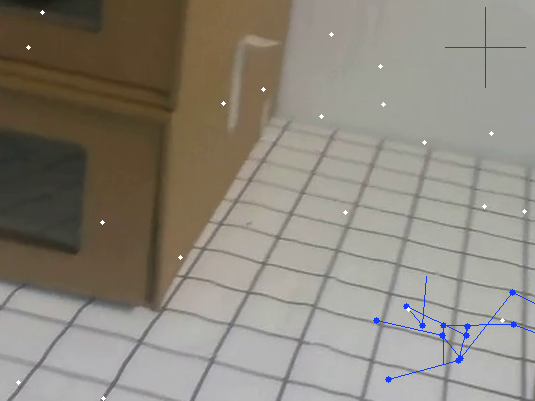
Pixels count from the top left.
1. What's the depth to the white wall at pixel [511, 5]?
About 732 millimeters
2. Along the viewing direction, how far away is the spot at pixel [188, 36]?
About 466 millimeters
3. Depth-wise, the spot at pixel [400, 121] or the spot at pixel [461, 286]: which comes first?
The spot at pixel [461, 286]
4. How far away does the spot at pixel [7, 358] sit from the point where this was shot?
About 494 millimeters
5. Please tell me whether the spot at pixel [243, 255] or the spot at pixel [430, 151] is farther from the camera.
The spot at pixel [430, 151]
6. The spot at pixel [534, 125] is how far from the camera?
About 780 millimeters
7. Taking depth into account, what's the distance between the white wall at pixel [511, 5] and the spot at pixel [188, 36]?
About 379 millimeters
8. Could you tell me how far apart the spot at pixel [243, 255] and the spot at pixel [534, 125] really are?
About 335 millimeters
